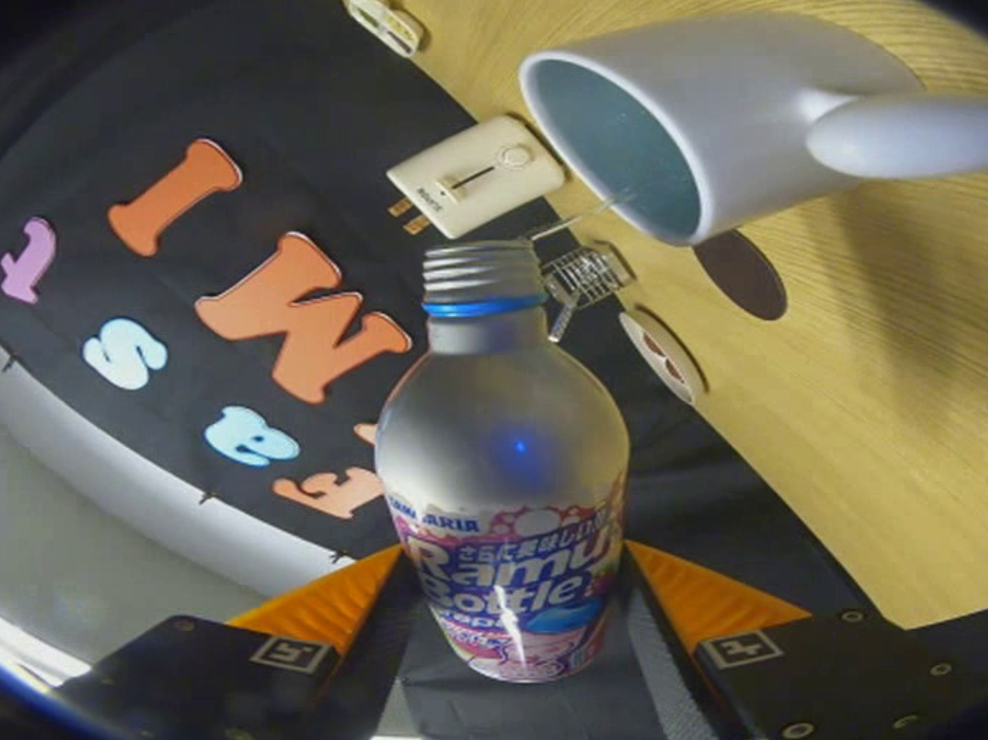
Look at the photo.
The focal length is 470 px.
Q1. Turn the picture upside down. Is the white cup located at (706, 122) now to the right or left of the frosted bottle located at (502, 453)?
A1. left

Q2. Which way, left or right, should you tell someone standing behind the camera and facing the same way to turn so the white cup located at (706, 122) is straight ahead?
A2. right

